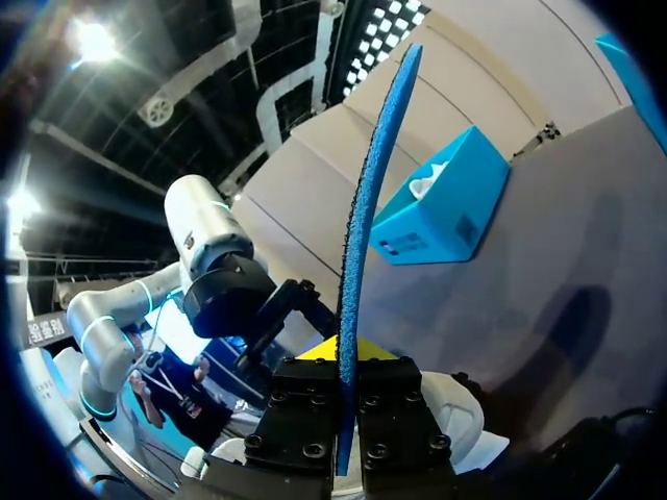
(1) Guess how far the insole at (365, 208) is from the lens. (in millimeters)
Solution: 73 mm.
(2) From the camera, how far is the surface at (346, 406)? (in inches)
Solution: 2.9 in.
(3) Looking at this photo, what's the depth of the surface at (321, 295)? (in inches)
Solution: 76.8 in.
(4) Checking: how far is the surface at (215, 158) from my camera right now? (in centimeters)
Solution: 421.8 cm.
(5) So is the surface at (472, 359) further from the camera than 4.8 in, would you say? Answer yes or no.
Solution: Yes.
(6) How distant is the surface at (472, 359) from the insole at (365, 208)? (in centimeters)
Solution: 23.3 cm.
